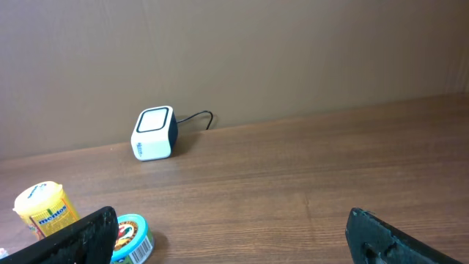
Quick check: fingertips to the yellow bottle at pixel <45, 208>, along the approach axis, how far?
Around 17.2 cm to go.
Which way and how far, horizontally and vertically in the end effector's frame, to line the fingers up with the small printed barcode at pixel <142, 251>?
In the tool frame, pointing the fingers straight at the small printed barcode at pixel <142, 251> calls for a shift of 11.4 cm to the left and 19.0 cm down.
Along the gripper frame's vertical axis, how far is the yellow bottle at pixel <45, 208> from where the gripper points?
The gripper's vertical error to the yellow bottle at pixel <45, 208>, expressed in its own frame, is 15.6 cm down.
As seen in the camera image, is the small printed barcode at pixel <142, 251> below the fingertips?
Yes.
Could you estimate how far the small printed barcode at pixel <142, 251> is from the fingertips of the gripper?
About 25.9 cm.
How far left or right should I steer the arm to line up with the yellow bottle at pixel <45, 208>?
25.4 cm to the left to line up with the yellow bottle at pixel <45, 208>.
